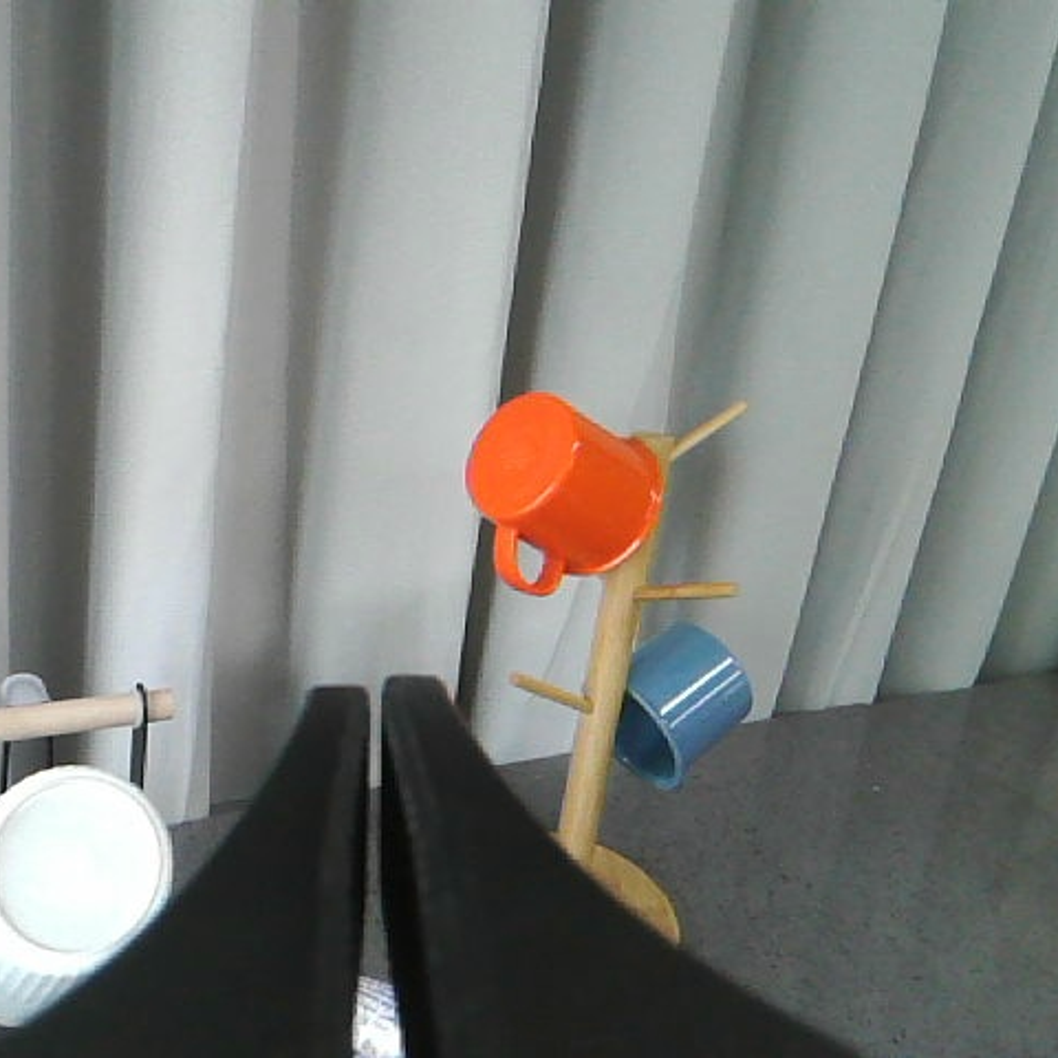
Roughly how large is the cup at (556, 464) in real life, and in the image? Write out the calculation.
True size ≈ 9.2 cm
Endpoints: (528, 395), (601, 573)
Size in pixels = √((601 - 528)² + (573 - 395)²) = 192 px
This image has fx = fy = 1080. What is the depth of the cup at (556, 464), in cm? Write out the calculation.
Depth = focal length × true size / size in pixels = 1080 × 9.2 / 192 = 51.8 cm
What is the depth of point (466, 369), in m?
0.640
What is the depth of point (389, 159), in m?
0.593
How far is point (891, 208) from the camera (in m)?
0.740
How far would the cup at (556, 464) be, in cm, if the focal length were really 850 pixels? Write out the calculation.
Depth = focal length × true size / size in pixels = 850 × 9.2 / 192 = 40.7 cm
